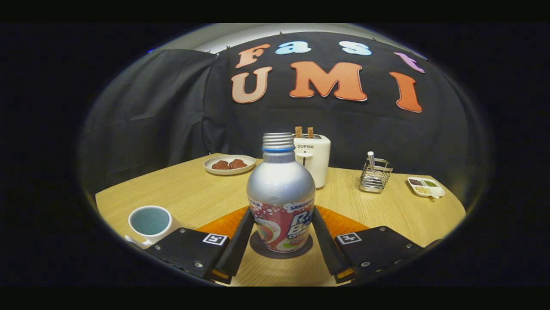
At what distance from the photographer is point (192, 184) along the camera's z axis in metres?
0.408

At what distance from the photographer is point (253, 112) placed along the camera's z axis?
75.4cm

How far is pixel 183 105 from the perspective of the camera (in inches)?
26.25

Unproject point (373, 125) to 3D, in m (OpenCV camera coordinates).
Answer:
(0.438, -0.187, 0.527)

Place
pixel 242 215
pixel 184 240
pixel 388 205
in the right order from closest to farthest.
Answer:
1. pixel 184 240
2. pixel 242 215
3. pixel 388 205

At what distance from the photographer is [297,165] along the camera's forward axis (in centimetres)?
11.8

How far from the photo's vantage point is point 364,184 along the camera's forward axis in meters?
0.374

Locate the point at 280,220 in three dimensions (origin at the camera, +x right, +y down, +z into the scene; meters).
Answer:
(0.001, 0.058, 0.110)

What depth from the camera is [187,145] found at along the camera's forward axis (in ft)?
2.429

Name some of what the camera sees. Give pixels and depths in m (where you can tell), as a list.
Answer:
- cup (150, 221)
- dark coaster (281, 255)
- uncapped bottle (281, 196): 0.102 m

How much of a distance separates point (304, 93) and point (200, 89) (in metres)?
0.668

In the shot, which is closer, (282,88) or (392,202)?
(392,202)

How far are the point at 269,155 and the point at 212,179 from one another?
42.7cm

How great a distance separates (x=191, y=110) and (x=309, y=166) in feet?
2.692

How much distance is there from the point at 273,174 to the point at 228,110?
2.820 ft

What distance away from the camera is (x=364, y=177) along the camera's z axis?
380 millimetres

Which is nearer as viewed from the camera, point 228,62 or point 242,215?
point 242,215

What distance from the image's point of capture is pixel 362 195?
0.358 m
